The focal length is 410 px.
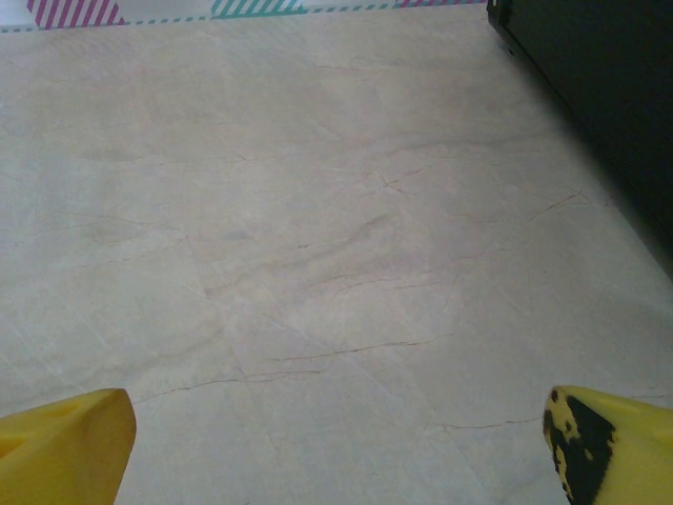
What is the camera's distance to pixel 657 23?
0.161 meters

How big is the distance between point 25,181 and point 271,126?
5.94 inches

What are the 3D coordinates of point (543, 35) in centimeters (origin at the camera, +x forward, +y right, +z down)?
(24.1, 12.4, -12.9)

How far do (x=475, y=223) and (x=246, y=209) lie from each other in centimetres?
11.7

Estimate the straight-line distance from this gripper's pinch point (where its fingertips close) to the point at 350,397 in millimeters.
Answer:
65

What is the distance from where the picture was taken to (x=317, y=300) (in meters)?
0.182

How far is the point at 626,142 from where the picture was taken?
18.6 cm

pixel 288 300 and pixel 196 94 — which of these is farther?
pixel 196 94

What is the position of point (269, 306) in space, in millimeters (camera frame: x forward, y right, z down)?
(181, -27, 23)

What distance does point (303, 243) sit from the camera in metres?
0.202

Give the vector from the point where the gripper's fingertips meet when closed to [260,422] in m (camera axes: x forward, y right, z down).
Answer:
(0.059, -0.028, 0.027)

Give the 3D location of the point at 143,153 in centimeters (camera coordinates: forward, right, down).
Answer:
(25.4, -11.6, -6.2)

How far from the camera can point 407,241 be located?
0.652ft

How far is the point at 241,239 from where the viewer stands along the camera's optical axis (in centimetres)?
20.6

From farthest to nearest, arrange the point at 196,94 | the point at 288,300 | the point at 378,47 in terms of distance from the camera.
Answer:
the point at 378,47 > the point at 196,94 > the point at 288,300

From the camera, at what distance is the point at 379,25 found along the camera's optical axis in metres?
0.339

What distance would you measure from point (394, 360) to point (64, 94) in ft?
1.017

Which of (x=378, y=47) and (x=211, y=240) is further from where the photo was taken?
(x=378, y=47)

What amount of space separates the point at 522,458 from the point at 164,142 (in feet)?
0.821

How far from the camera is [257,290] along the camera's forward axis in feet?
0.612

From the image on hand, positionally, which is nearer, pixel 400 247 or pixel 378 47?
pixel 400 247

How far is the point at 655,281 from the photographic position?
17.6 centimetres

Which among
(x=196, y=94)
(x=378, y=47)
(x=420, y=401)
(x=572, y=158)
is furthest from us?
(x=378, y=47)

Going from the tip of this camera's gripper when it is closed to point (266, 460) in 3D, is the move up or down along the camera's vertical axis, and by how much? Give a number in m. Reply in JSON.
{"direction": "down", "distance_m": 0.037}

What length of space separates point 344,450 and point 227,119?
21.4 centimetres

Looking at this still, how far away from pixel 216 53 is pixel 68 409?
0.315 meters

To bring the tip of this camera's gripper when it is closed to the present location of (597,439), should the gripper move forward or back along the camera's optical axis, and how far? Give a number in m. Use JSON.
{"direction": "back", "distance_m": 0.017}
